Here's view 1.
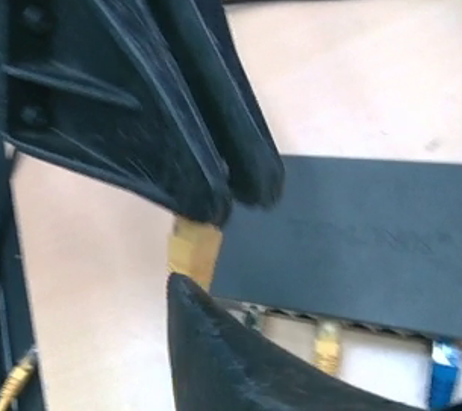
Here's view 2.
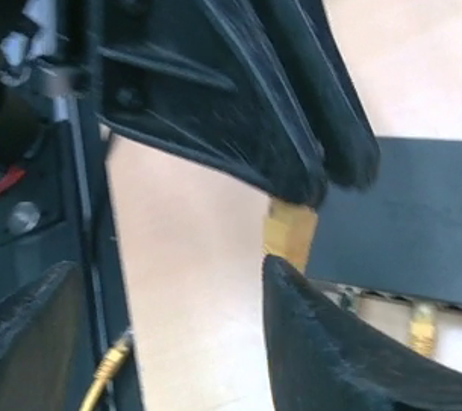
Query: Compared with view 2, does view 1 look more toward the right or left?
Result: right
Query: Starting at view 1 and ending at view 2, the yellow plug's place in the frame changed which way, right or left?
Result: right
